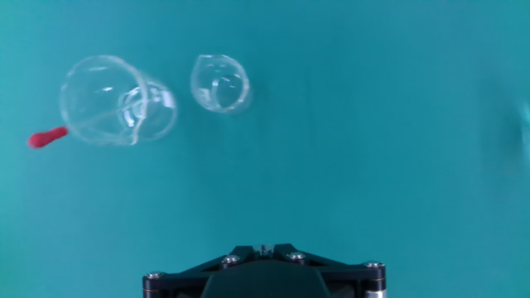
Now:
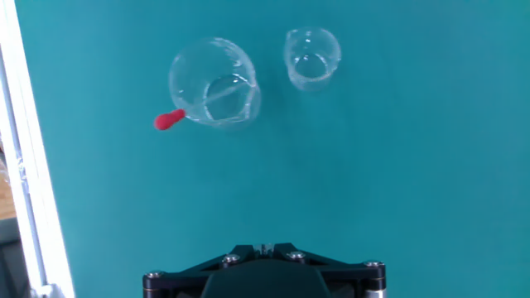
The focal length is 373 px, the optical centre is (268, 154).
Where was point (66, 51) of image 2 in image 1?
out of view
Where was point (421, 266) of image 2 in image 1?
out of view
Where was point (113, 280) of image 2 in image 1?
[14, 264]
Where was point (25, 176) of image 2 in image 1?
out of view
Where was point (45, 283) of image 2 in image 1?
out of view
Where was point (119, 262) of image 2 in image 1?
[22, 249]
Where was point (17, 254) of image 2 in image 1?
out of view
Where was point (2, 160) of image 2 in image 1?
out of view
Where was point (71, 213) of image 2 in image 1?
out of view
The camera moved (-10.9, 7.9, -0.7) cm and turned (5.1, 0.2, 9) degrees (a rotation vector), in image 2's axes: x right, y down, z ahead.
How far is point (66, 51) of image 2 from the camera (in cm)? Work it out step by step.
Match in image 1: out of view, so can't triangulate
Depth ~ 50.4 cm
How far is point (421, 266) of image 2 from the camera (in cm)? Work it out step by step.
Match in image 1: out of view, so can't triangulate
Depth ~ 45.7 cm
